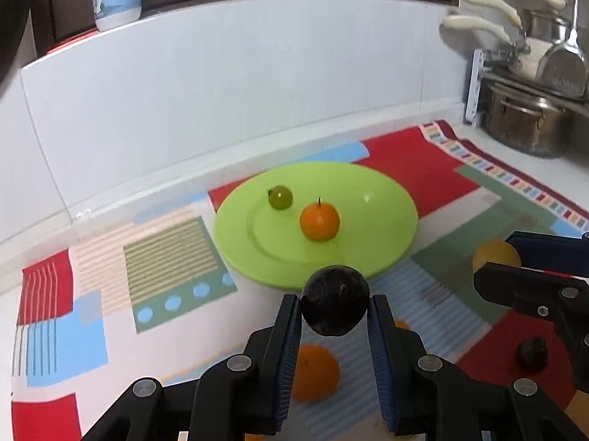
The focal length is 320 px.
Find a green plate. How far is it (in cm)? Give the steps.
Pixel: (258, 239)
Opposite edges: (215, 242), (414, 204)
Apparent size = sqrt((414 - 215)**2 + (242 - 204)**2) = 203 px
Real size ~ 21.3 cm
Distance = focal length * real size / apparent size = 320 * 21.3 / 203 = 33.6 cm
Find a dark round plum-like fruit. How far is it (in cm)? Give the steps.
Pixel: (336, 293)
Opposite edges: (300, 300), (368, 300)
Apparent size = 368 - 300 = 68 px
Real size ~ 2.5 cm
Distance = focal length * real size / apparent size = 320 * 2.5 / 68 = 11.8 cm
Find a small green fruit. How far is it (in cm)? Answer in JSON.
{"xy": [281, 197], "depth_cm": 35.2}
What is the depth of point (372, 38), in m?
0.410
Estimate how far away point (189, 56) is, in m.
0.295
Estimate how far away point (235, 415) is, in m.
0.062
